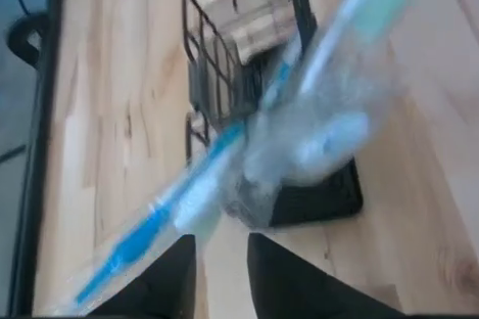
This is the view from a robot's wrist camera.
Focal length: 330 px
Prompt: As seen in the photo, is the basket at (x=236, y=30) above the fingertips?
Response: Yes.

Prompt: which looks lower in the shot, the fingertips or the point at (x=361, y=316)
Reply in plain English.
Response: In the shot, the point at (x=361, y=316) appears lower than the fingertips.

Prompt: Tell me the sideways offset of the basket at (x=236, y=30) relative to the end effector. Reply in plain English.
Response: Roughly 0.03 m right for the basket.

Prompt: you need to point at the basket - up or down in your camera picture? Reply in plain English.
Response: Go up to aim at the basket.

